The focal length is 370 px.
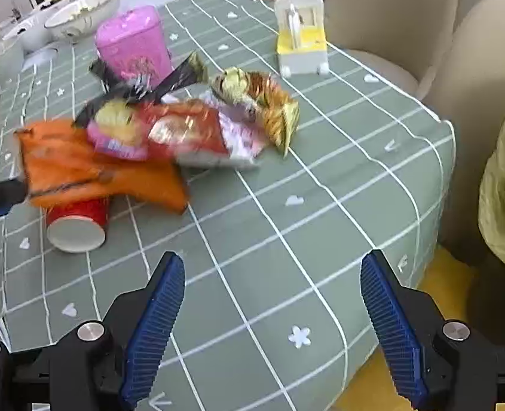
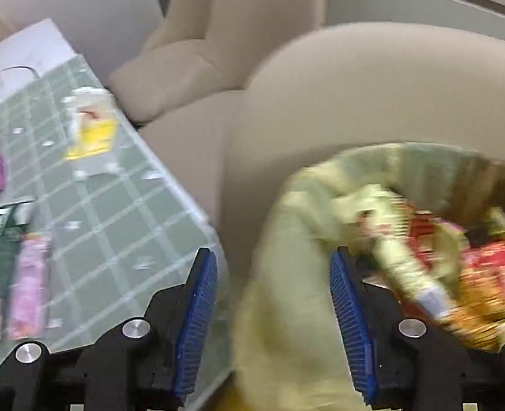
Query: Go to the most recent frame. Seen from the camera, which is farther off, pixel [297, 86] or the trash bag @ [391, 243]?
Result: pixel [297, 86]
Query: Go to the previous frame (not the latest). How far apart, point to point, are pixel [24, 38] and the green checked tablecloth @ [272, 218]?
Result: 744 millimetres
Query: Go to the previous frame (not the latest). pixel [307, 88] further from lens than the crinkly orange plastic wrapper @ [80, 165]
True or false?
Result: true
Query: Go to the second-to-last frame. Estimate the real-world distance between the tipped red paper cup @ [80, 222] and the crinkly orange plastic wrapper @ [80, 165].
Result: 46 millimetres
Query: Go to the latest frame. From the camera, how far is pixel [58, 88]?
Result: 580 millimetres
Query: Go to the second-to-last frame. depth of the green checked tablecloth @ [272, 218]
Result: 281 millimetres
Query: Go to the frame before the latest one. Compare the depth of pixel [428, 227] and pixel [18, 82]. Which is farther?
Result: pixel [18, 82]
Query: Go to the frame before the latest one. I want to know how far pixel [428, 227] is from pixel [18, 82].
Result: 727 millimetres
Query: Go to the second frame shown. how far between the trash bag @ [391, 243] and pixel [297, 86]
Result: 157 millimetres
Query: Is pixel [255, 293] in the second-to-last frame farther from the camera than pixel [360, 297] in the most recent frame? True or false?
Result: true
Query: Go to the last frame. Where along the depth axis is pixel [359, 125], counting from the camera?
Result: 298 millimetres
